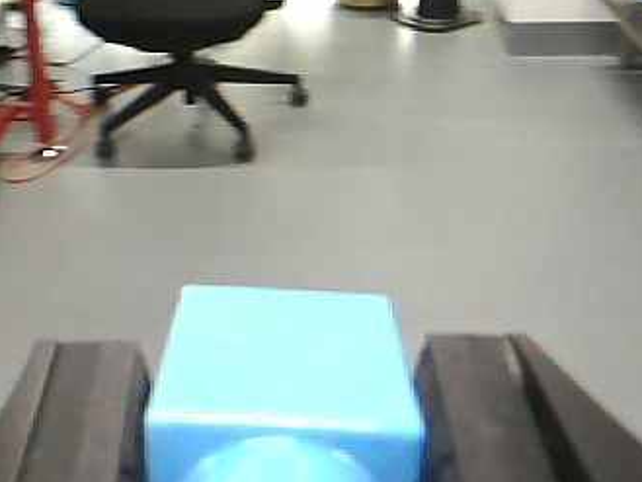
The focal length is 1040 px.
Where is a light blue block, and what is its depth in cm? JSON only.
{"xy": [283, 412], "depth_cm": 10.1}
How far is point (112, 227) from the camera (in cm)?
235.9
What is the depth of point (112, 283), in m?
2.148
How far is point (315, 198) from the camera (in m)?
2.454
